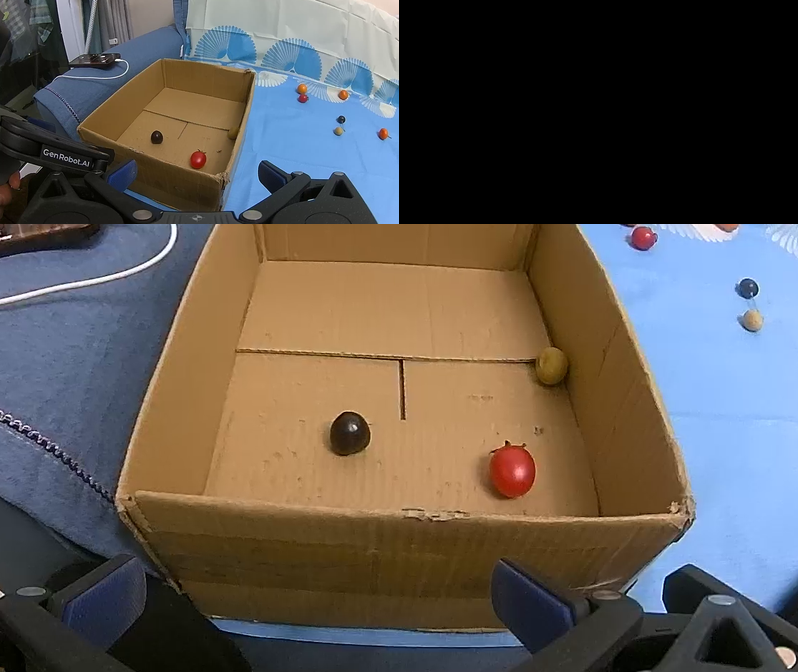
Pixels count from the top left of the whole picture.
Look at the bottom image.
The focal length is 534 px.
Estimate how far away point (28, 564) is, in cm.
30.0
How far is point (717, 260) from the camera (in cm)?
54.1
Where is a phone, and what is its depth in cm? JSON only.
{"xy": [18, 226], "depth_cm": 32.4}
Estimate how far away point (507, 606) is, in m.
0.129
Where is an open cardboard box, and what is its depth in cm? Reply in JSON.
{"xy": [394, 533], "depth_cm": 23.0}
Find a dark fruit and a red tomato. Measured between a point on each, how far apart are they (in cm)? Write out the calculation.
Dark fruit: at (348, 435), depth ≈ 35.2 cm
Red tomato: at (512, 472), depth ≈ 32.1 cm
Difference across the image ≈ 10.5 cm
Depth difference = 35.2 - 32.1 = 3.1 cm
Total distance = sqrt(difference across the image^2 + depth difference^2) = sqrt(10.5^2 + 3.1^2) = 10.9 cm
